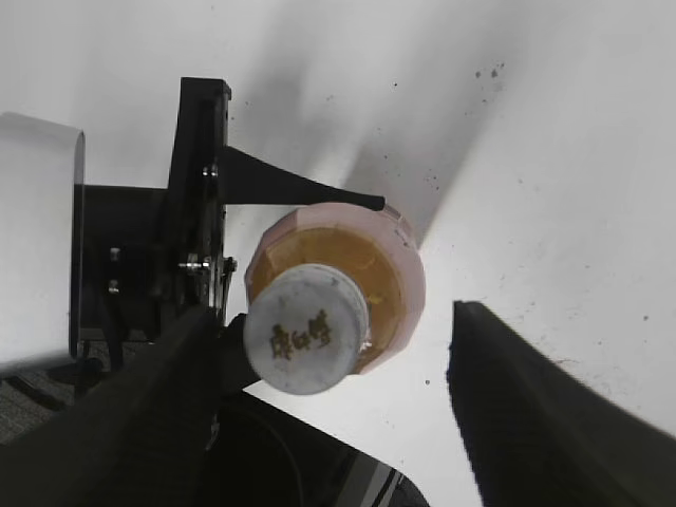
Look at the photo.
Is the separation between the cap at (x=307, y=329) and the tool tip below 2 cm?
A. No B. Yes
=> B.
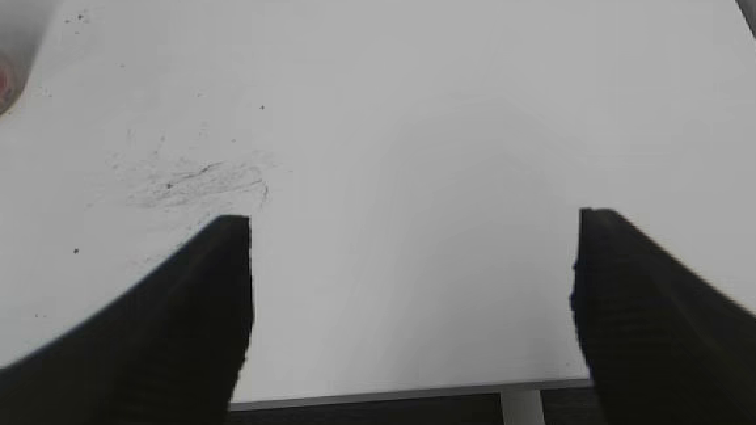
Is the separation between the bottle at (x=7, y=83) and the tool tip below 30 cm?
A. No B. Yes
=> A.
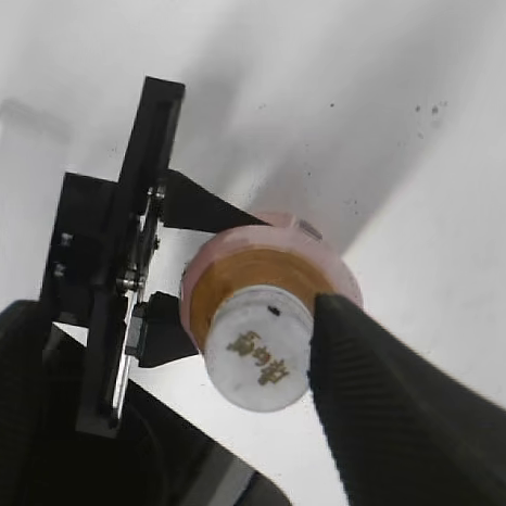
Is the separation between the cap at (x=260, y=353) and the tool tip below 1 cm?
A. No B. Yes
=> A.
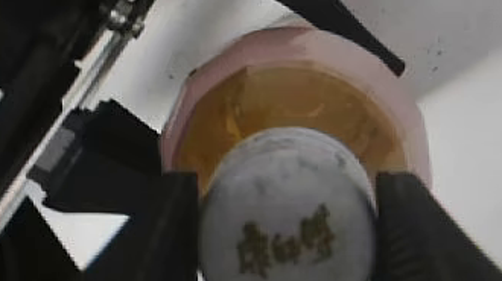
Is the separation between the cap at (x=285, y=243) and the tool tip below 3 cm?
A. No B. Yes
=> B.
